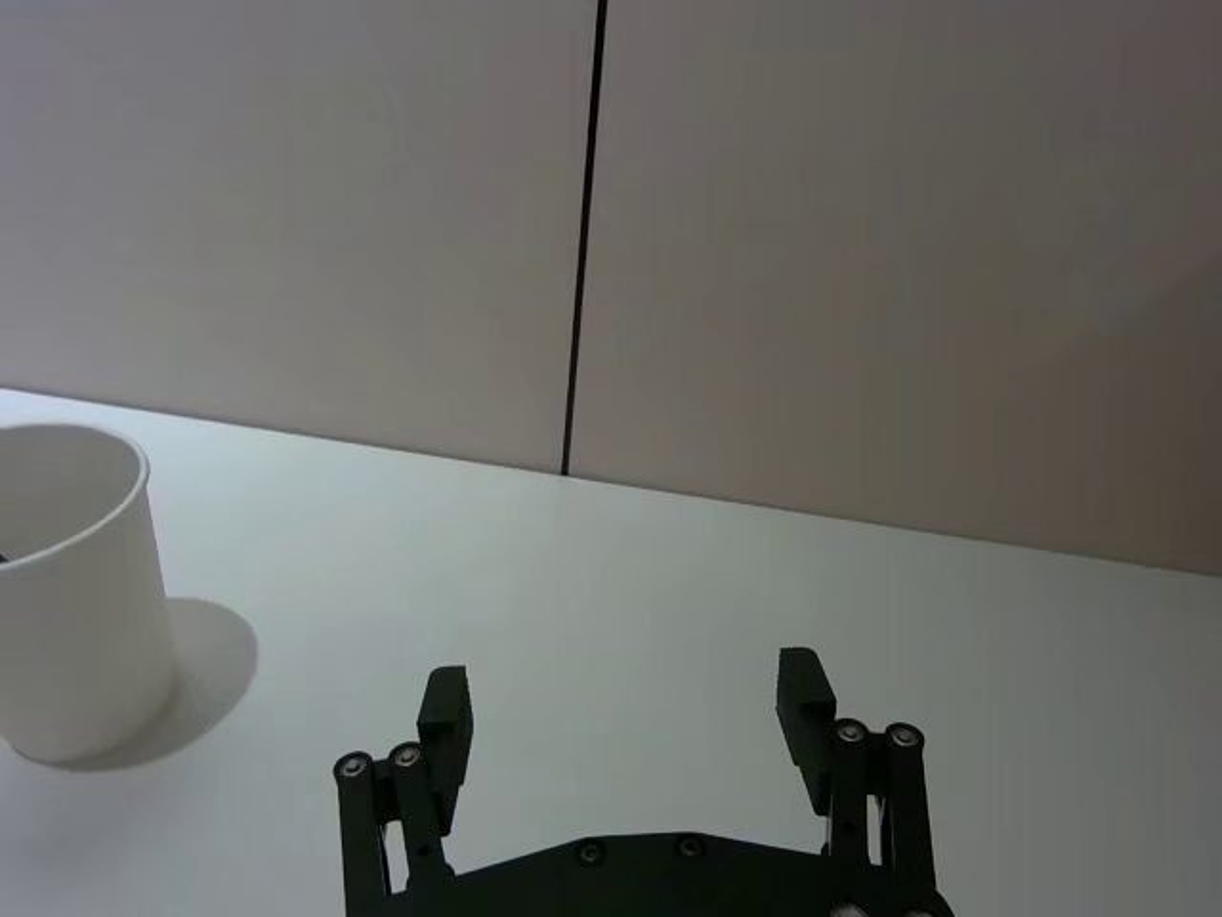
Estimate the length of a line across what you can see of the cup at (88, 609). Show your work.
Real size ≈ 14.0 cm
Edge pixels: (88, 428), (88, 755)
Size in the image = 755 - 428 = 327 px
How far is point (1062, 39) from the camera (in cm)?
33.2
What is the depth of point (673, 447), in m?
0.486
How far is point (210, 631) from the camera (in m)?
0.374
